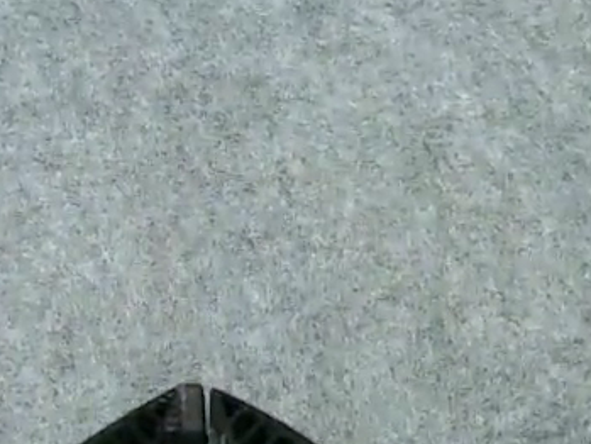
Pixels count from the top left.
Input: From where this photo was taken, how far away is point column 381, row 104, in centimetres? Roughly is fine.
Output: 31 centimetres
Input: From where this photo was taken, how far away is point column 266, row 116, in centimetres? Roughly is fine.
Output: 30 centimetres
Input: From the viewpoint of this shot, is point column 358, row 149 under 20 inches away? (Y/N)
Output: Y
